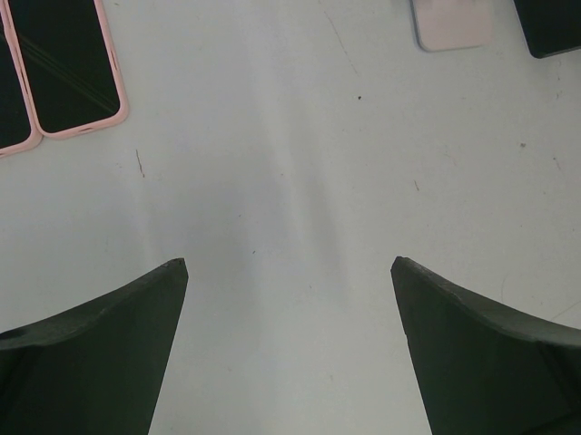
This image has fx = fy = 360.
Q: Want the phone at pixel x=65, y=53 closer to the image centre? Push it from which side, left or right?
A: left
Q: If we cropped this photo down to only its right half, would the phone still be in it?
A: no
